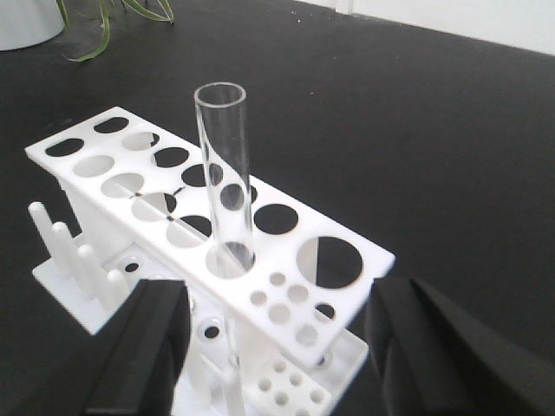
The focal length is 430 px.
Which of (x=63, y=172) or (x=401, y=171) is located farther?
(x=401, y=171)

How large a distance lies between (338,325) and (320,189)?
8.84 inches

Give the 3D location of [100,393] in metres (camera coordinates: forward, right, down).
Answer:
(0.070, -0.029, 0.032)

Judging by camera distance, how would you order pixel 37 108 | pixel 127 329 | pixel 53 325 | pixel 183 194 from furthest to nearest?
pixel 37 108 → pixel 53 325 → pixel 183 194 → pixel 127 329

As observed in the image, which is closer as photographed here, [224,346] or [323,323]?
[323,323]

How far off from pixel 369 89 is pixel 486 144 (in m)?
0.161

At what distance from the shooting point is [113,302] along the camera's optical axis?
260 mm

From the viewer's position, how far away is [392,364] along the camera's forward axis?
93mm

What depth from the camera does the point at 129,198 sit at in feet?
0.790

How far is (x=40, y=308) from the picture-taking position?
0.299 meters

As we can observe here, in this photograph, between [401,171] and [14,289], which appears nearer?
[14,289]

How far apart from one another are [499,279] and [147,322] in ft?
0.972

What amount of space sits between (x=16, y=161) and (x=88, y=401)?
17.07 inches

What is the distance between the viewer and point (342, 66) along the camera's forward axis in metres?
0.599

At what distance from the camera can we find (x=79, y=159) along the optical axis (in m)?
0.272

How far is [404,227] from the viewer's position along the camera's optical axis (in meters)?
0.357

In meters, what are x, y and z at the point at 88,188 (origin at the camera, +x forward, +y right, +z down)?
(0.248, -0.110, -0.004)

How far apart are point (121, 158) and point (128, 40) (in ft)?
1.570

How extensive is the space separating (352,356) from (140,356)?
8.19 inches

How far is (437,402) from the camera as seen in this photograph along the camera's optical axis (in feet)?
0.236

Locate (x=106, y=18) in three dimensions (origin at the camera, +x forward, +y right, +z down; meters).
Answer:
(0.695, -0.277, -0.285)

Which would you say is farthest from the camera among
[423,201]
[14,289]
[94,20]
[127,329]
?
[94,20]

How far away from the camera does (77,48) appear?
0.646 metres
